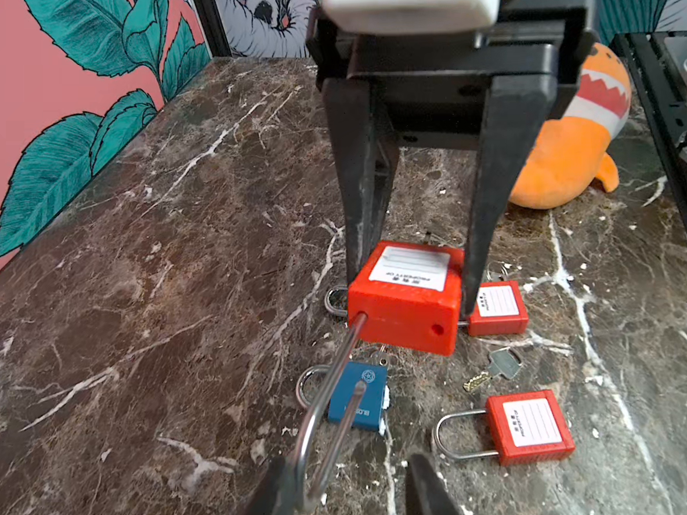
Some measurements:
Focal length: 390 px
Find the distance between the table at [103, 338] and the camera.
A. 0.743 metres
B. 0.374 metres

B

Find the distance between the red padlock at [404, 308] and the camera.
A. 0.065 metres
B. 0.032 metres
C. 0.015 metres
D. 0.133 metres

D

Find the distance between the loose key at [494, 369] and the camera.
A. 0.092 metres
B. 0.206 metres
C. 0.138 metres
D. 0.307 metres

D

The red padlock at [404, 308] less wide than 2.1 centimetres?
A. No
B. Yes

A

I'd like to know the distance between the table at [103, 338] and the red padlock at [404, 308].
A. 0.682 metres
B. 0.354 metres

B

